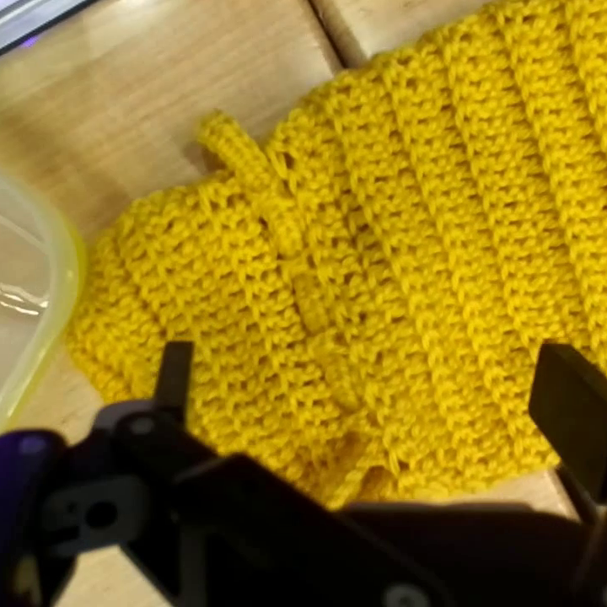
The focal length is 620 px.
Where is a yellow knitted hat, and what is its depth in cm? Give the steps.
Pixel: (501, 196)
Edges: (356, 70), (495, 481)
Size in the image = √((495 − 356)² + (481 − 70)²) = 434 px
Actual size ≈ 15.9 cm
Distance from the camera = focal length × actual size / size in the image = 620 × 15.9 / 434 = 22.7 cm
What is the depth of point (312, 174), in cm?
22.1
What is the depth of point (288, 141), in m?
0.219
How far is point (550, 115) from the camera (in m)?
0.223
